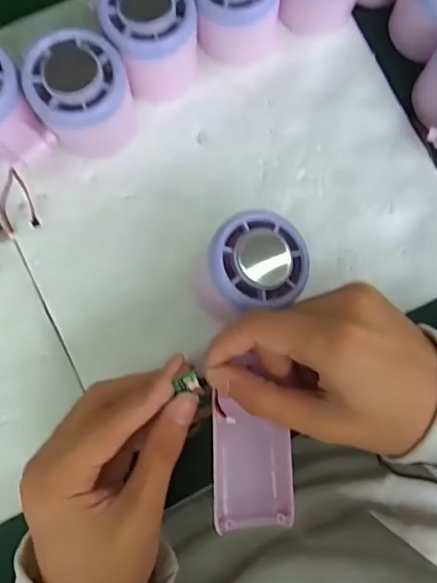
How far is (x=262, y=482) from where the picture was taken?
27.3cm

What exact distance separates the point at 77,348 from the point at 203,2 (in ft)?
0.732

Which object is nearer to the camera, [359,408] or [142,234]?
[359,408]

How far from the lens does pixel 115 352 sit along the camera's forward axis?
1.042ft

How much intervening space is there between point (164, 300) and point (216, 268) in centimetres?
7.0

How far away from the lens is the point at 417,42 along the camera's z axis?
12.96 inches

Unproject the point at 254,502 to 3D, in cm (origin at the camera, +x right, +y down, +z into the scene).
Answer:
(2.0, 11.6, 27.1)

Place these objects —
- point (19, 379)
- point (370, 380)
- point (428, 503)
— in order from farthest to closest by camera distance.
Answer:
1. point (428, 503)
2. point (19, 379)
3. point (370, 380)

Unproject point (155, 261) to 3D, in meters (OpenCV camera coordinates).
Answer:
(-0.040, -0.019, 0.321)

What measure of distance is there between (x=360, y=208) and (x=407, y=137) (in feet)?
0.205

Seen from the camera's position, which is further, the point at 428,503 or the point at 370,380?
the point at 428,503

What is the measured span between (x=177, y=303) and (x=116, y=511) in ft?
0.412

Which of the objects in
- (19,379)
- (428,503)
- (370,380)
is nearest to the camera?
(370,380)

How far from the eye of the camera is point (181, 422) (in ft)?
0.857

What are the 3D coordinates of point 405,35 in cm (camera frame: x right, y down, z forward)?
(12.9, -17.7, 33.6)

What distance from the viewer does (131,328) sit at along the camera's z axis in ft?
1.047

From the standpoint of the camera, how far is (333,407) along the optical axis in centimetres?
23.7

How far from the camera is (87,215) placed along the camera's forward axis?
32.5cm

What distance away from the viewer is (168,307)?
0.317 m

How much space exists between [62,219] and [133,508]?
0.182 meters

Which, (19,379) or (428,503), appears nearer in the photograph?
(19,379)

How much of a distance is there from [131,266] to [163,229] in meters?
0.031

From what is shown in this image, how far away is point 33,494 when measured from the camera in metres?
0.240
